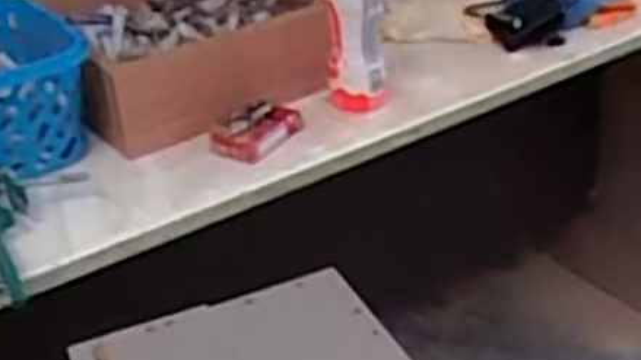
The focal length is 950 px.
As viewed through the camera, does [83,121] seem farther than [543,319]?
No

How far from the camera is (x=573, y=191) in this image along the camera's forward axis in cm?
180.2

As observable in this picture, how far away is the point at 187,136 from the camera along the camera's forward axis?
3.207ft

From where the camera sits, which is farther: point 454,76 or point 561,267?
point 561,267

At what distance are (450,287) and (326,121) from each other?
89.6 centimetres

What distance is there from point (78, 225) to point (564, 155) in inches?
41.35

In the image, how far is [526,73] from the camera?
1090 mm

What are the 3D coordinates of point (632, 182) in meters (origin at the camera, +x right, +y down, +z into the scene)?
(0.626, 0.006, 1.888)

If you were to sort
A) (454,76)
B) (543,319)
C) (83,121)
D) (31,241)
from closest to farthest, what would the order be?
(31,241) < (83,121) < (454,76) < (543,319)

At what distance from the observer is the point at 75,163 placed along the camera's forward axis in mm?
932

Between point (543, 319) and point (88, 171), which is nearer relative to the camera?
point (88, 171)

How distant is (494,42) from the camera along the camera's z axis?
117.8 cm

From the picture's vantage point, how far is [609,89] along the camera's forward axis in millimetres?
1764

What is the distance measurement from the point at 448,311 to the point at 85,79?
41.14 inches

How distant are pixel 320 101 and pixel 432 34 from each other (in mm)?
221

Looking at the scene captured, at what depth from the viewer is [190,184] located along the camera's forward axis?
932 mm

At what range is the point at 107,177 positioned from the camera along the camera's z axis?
3.049 ft

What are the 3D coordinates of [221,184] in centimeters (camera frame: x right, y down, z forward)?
(-9.6, 0.4, 92.7)

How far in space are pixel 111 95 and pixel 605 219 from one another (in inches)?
49.41

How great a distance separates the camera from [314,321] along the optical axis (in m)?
0.791

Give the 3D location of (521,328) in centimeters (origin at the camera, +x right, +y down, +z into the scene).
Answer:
(37.7, 27.8, 177.6)

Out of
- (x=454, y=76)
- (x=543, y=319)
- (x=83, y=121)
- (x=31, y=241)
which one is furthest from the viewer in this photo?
(x=543, y=319)

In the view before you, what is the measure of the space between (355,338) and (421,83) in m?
0.376
